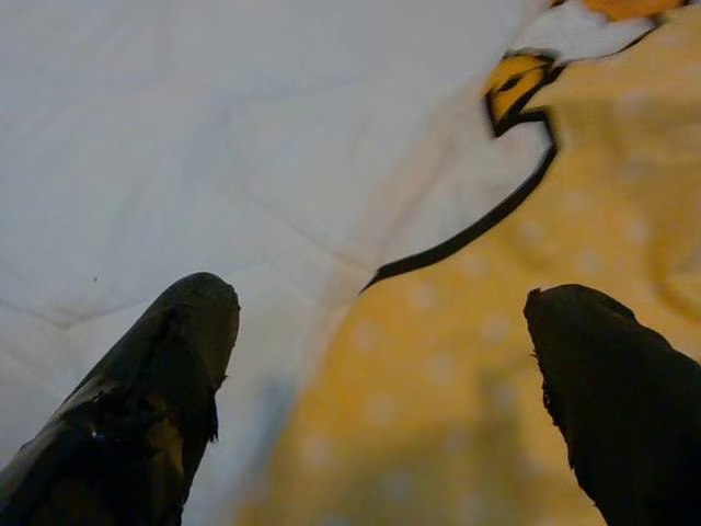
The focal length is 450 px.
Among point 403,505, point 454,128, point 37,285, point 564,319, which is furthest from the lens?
point 454,128

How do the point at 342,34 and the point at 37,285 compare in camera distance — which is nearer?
the point at 37,285

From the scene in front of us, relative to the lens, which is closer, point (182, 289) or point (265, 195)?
point (182, 289)

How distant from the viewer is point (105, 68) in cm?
23.7

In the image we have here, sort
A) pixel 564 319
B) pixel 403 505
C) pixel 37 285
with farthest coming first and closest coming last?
pixel 37 285
pixel 403 505
pixel 564 319

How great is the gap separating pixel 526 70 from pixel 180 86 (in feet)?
0.59

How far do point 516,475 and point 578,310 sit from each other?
9.5 centimetres

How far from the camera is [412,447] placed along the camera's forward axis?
0.524 ft

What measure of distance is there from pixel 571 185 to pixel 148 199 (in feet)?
0.62

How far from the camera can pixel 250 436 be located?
0.18 meters

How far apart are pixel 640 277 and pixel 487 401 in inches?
3.31

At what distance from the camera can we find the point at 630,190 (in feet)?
0.61

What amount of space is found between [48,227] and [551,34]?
0.30 m

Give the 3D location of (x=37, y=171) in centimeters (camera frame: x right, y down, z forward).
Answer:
(-14.5, -4.1, 20.6)

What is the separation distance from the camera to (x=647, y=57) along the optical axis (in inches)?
7.85

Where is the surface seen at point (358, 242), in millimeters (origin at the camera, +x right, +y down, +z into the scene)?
(4, -8, 210)

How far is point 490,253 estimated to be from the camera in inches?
7.38

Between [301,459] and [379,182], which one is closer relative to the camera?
[301,459]

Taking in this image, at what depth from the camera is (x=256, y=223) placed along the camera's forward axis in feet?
0.68

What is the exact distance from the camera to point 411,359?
0.562 ft

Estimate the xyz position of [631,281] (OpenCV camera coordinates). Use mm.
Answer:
(116, 9, 182)

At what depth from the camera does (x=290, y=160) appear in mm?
225
